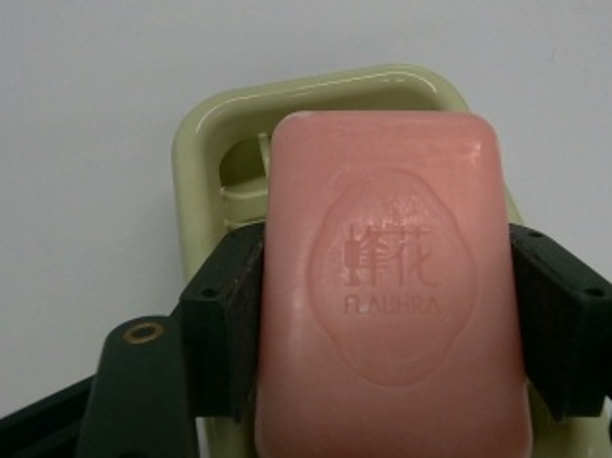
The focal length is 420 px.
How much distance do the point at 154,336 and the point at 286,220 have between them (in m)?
0.032

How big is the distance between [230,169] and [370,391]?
8.1 cm

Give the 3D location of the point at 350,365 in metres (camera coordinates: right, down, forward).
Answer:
(0.008, 0.024, 0.074)

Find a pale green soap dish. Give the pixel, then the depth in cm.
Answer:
(206, 142), 11.8 cm

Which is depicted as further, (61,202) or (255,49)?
(255,49)

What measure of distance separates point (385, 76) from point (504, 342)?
0.273ft

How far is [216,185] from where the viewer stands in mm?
118

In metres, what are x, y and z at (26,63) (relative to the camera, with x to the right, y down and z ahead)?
(-0.107, -0.064, 0.168)

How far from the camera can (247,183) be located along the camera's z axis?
133 millimetres

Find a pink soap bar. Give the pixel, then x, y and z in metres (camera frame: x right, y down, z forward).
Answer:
[395, 288], at (0.016, 0.011, 0.076)

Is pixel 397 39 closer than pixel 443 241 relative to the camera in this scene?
No

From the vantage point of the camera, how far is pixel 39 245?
0.456ft

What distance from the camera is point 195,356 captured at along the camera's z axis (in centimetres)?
7.1

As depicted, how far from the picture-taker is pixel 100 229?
14.0cm

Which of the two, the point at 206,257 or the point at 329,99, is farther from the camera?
the point at 329,99

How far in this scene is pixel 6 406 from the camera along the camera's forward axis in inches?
4.74

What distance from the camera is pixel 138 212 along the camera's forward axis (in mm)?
143

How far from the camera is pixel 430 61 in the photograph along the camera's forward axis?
0.166 metres

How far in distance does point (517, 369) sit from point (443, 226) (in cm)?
3.0
